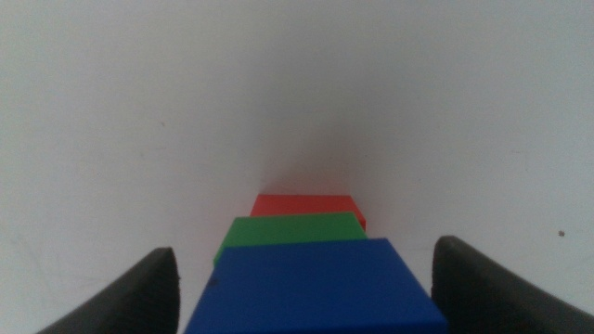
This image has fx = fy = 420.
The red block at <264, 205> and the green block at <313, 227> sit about 42 mm from each other.
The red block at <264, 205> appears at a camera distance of 205 mm.
